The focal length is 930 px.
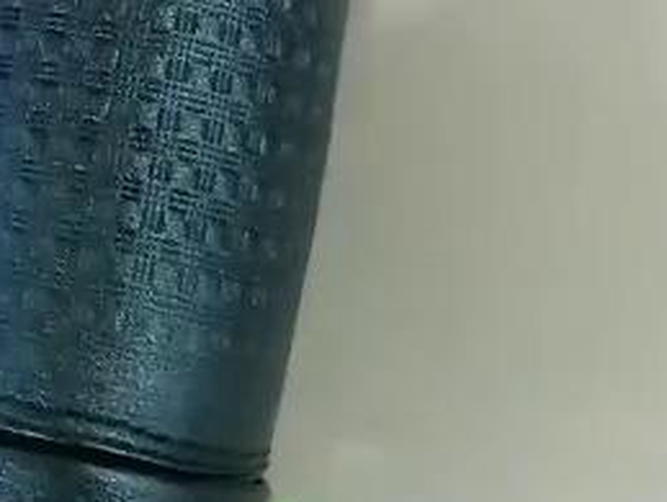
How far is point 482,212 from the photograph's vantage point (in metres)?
0.17

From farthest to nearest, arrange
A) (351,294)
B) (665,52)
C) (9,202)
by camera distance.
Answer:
(351,294), (665,52), (9,202)

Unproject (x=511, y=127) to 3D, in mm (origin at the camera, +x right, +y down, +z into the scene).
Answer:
(32, -22, 164)

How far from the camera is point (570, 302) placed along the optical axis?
18.0 cm

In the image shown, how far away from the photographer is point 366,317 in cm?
18.6

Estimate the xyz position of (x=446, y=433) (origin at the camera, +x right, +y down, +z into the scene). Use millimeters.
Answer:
(25, 38, 198)

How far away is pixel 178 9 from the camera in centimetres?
10.0

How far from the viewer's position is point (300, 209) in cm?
11.1

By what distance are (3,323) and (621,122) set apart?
11.4cm

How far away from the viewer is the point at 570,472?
7.89 inches

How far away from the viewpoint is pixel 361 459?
203 mm

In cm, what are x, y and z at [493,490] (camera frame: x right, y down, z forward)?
(3.7, 5.3, 20.5)

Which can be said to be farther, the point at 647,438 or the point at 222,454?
the point at 647,438

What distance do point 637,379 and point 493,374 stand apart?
0.100 ft

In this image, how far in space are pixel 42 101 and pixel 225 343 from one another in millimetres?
34

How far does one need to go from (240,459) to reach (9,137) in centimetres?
4.5

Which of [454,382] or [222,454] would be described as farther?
[454,382]

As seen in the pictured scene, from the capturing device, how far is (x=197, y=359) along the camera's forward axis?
10.2 cm

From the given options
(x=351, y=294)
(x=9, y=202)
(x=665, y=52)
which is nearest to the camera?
(x=9, y=202)

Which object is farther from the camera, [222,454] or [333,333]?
[333,333]

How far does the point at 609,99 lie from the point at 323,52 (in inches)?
2.78

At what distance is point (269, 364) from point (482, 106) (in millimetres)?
73

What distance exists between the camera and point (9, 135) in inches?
3.77
